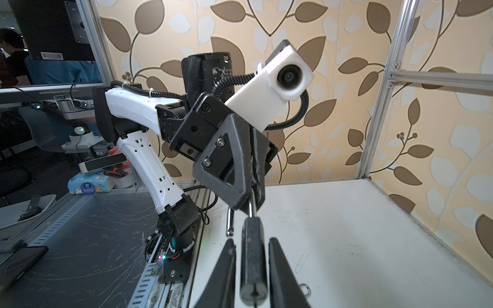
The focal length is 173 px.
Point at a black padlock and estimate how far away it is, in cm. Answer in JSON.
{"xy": [251, 256], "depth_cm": 7.4}
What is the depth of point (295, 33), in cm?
60.5
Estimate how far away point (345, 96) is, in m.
0.709
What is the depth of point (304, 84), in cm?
15.3
